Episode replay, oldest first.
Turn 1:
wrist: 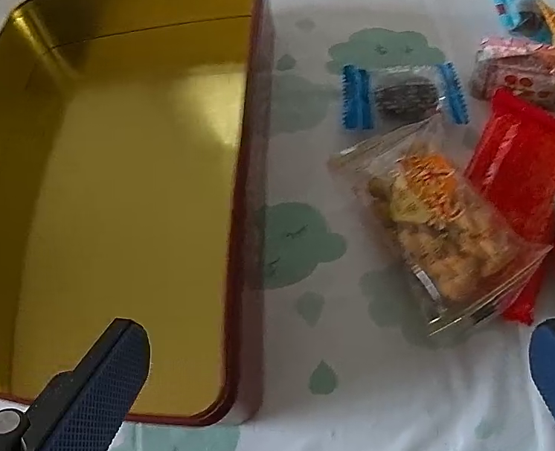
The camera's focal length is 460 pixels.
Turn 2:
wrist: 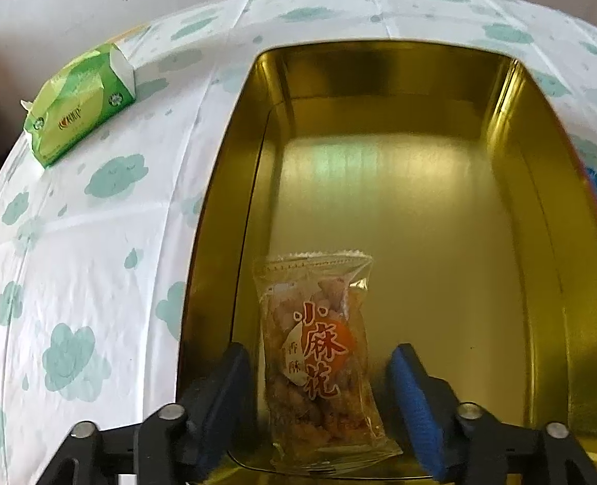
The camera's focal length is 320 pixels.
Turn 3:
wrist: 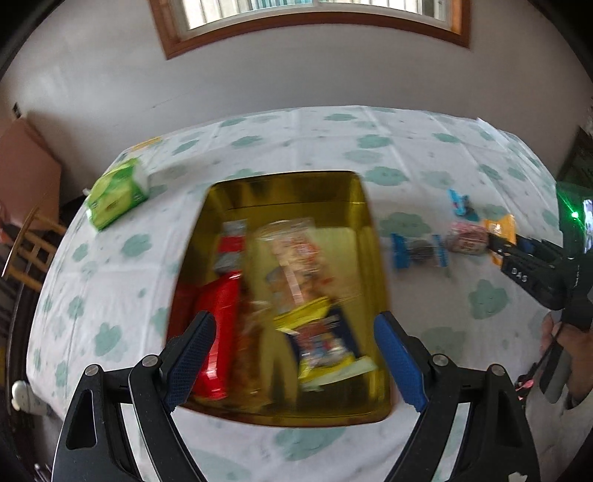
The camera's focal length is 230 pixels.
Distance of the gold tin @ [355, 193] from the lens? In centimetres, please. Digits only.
24.4
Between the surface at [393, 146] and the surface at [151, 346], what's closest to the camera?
surface at [151, 346]
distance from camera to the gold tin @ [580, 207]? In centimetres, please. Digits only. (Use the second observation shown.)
11.1
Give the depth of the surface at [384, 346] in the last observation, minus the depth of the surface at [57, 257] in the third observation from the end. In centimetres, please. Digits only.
-12.7
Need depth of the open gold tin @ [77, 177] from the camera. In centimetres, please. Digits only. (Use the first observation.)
24.0
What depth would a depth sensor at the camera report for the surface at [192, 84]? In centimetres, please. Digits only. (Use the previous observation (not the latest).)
26.6
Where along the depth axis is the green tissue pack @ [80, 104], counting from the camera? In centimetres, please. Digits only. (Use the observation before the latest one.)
24.4
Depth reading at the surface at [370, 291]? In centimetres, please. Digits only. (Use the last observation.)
20.9
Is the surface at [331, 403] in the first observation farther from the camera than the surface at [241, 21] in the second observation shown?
Nope.
